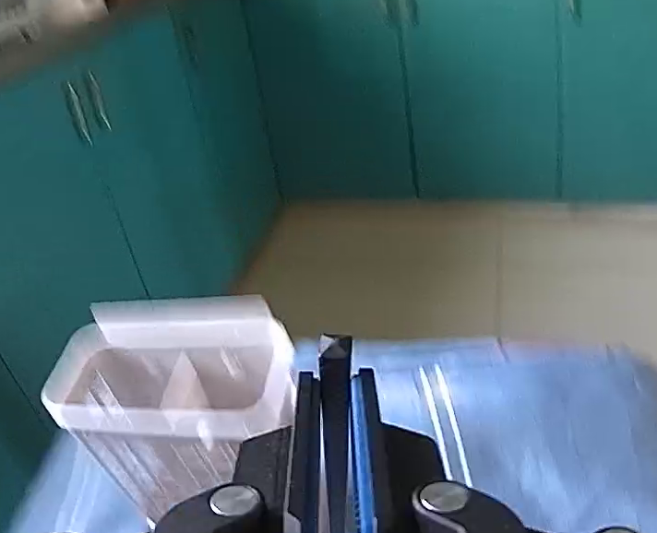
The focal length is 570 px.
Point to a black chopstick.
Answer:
(335,478)

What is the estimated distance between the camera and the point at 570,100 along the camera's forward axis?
1.359 m

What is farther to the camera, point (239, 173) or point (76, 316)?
point (239, 173)

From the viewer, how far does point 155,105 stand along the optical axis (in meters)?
1.078

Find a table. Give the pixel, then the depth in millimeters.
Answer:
(592, 446), 386 millimeters

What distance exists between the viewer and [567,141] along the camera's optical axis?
1.427m

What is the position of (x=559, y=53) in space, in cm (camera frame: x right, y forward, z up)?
(59.2, 129.7, 54.5)

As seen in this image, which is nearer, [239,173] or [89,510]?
[89,510]

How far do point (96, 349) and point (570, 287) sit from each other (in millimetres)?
1209

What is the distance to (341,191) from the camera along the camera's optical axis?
5.579ft

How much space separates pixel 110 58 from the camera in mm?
926

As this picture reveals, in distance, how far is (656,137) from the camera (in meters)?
1.345

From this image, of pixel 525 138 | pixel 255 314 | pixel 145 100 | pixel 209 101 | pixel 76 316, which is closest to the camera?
pixel 255 314

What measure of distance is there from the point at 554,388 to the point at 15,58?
81.2 cm

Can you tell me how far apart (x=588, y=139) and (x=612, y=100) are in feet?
0.429

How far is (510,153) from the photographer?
1495 mm

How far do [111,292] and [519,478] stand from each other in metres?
0.806

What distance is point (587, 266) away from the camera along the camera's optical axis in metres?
1.351

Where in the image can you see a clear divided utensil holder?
(162,395)

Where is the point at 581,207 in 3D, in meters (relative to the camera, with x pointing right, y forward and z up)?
(0.745, 1.548, 0.169)
